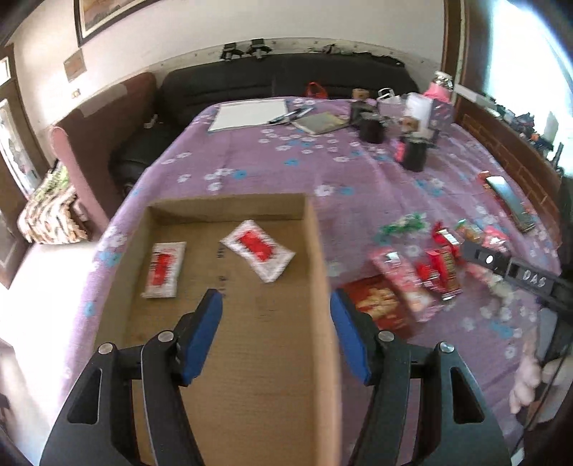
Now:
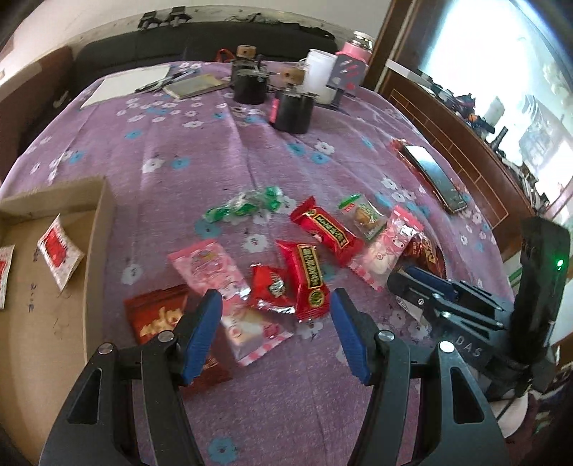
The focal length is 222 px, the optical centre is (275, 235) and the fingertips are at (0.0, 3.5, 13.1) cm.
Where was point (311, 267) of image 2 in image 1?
[448, 265]
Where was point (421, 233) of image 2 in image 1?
[505, 246]
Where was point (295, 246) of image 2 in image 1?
[439, 251]
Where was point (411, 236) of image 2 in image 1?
[500, 248]
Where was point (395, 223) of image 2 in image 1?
[488, 239]
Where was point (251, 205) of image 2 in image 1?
[409, 225]
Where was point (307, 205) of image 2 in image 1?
[437, 226]
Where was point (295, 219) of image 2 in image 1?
[433, 235]
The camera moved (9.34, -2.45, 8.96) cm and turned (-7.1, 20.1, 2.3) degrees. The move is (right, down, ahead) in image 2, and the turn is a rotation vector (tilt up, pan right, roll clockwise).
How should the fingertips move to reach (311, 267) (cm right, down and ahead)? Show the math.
In image 1: (448, 265)
Lens distortion: too large to triangulate
Depth by eye ≈ 16.1 cm
Right of the camera = (x − centre x) × depth / focal length = (311 − 275) × 16.1 / 222 = 2.6 cm
Down from the camera = (y − centre y) × depth / focal length = (267 − 235) × 16.1 / 222 = 2.3 cm
Offset = (right, down, depth) − fingertips = (2.6, 2.3, 16.1) − (0.0, 3.5, 13.1) = (2.6, -1.2, 3.0) cm
If I closed now, would that point be between the fingertips? no
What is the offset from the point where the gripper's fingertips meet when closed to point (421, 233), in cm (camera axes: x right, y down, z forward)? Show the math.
In image 1: (505, 246)
Lens distortion: too large to triangulate
Depth by eye ≈ 20.9 cm
Right of the camera ≈ 16.2 cm
Down from the camera ≈ -0.2 cm
Offset = (right, down, depth) − fingertips = (16.2, -0.2, 20.9) − (0.0, 3.5, 13.1) = (16.2, -3.7, 7.8) cm
If I closed now, would that point be between the fingertips? no
